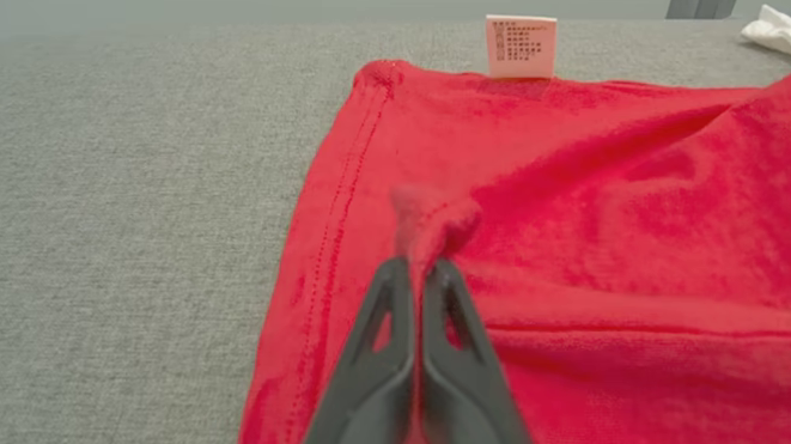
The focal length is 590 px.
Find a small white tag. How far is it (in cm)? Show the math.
Position in the image: (518, 35)
Endpoints: (487, 46), (555, 47)
Size in pixels = √((555 − 487)² + (47 − 46)²) = 68 px
Actual size ≈ 2.6 cm
Distance = focal length × actual size ÷ size in pixels = 590 × 2.6 ÷ 68 = 22.6 cm
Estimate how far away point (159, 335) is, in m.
0.162
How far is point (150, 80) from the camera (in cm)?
27.7
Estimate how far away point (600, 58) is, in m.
0.279
